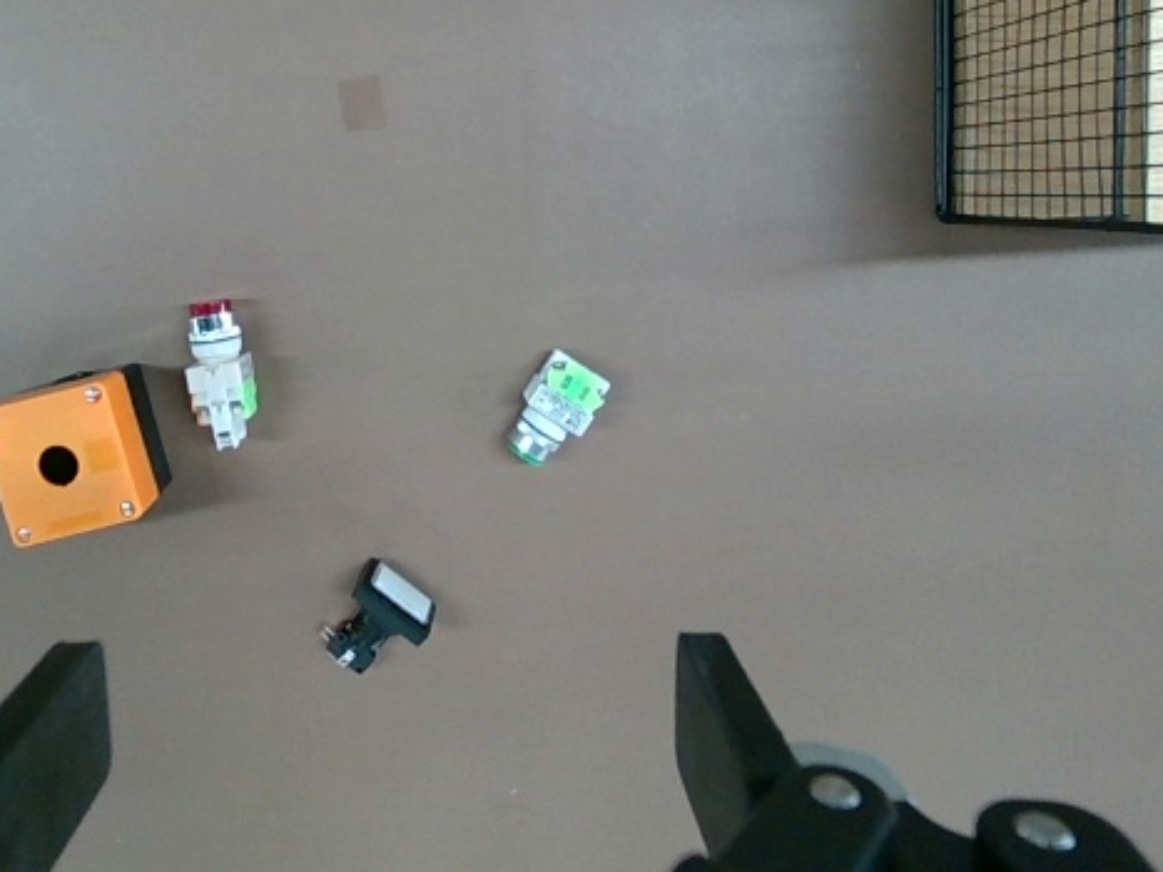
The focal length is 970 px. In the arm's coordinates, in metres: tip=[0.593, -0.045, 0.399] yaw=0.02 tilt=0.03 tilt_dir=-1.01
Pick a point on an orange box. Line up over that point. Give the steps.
Orange box: pixel (78, 457)
Going straight down, the gripper lands at: (430, 319)
Offset right in the picture ≈ -0.187 m
Offset up in the picture ≈ -0.060 m
Picture right, in the arm's axes = (cos(yaw), sin(yaw)) = (cos(0.02), sin(0.02)) = (1.000, 0.020)
Picture up, in the arm's axes = (-sin(yaw), cos(yaw)) = (-0.020, 1.000)
Move = offset right · picture right + offset up · picture up = -0.187 · (1.000, 0.020) + (-0.060) · (-0.020, 1.000) = (-0.186, -0.064) m
Goal = tip + move = (0.593, -0.045) + (-0.186, -0.064) = (0.407, -0.109) m
Length of the move = √((-0.186)² + (-0.064)²) = 0.197 m
Lined up to begin with (within 0.02 m)? 0.197 ≥ 0.02, so no
